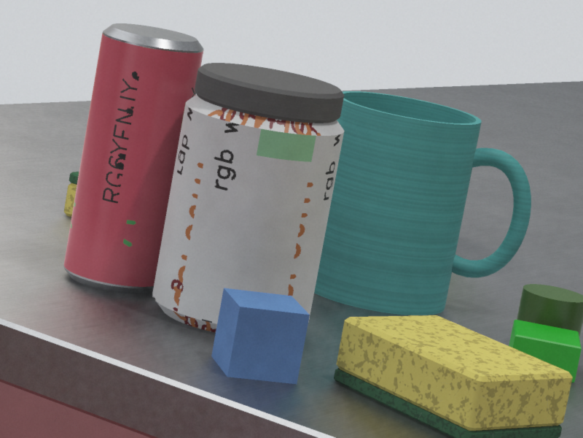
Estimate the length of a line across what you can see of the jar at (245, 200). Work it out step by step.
True size ≈ 8.0 cm
Endpoints: (170, 187), (328, 215)
Apparent size = √((328 − 170)² + (215 − 187)²) = 160 px
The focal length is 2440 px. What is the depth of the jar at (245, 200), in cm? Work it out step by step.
Depth = focal length × true size / apparent size = 2440 × 8.0 / 160 = 122.0 cm
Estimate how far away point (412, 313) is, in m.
1.339
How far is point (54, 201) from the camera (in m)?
1.466
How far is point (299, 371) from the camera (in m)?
1.176
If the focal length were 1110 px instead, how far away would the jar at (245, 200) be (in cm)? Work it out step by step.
Depth = focal length × true size / apparent size = 1110 × 8.0 / 160 = 55.5 cm
